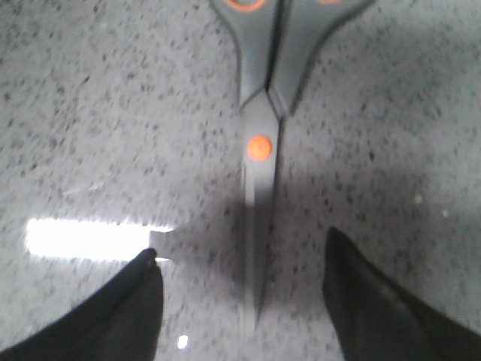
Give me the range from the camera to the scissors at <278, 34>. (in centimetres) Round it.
16 centimetres, roughly.
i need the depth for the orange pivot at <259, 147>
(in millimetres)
156 millimetres, roughly.
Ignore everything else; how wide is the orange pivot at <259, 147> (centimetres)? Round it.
Maybe 1 centimetre.
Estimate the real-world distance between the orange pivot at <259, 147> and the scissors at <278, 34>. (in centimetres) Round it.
Close to 5 centimetres.
